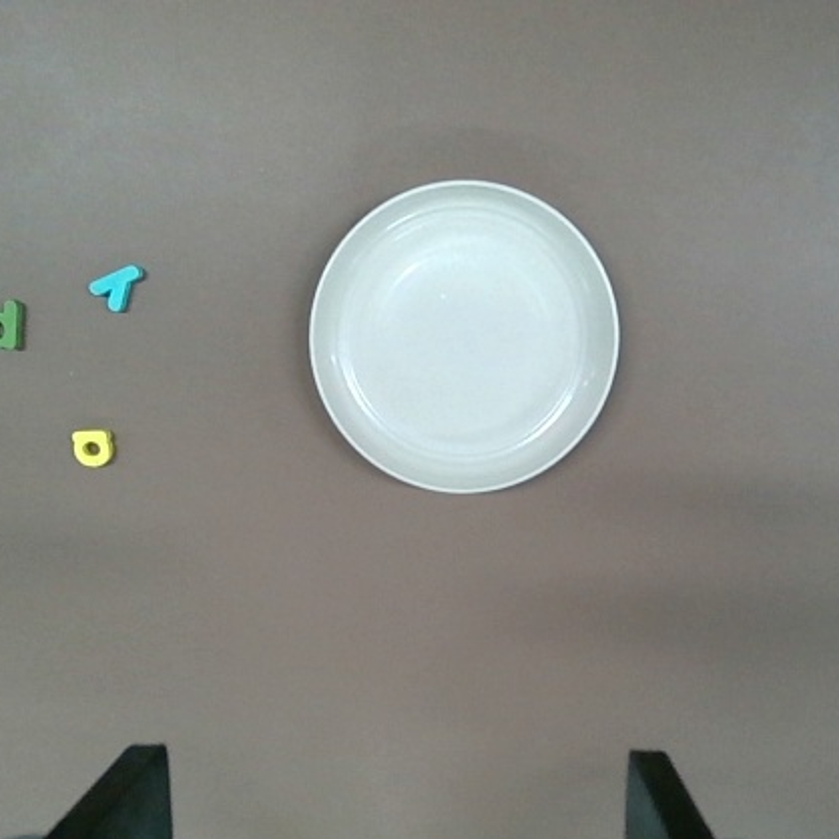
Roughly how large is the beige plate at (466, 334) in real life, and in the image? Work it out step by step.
Actual size ≈ 19.9 cm
Opposite edges: (465, 181), (465, 492)
Apparent size = 492 - 181 = 311 px
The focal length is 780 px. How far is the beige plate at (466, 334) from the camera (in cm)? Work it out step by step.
Depth = focal length × actual size / apparent size = 780 × 19.9 / 311 = 49.9 cm
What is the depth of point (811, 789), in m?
0.612
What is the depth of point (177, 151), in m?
0.490
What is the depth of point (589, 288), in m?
0.495
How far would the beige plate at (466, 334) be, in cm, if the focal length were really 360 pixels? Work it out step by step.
Depth = focal length × actual size / apparent size = 360 × 19.9 / 311 = 23.0 cm
